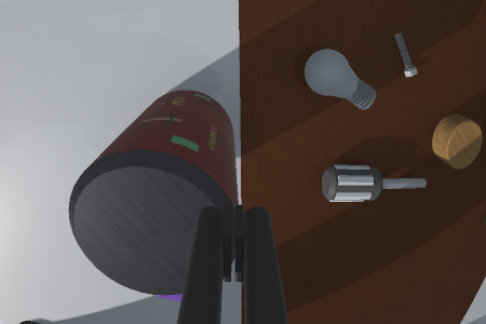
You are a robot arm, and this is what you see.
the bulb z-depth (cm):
18.4
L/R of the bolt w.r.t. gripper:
right
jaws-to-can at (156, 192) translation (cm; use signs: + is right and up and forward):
(-2.5, 0.5, 1.2)
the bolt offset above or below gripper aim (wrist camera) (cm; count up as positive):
4.6
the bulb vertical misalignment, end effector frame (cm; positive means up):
3.0
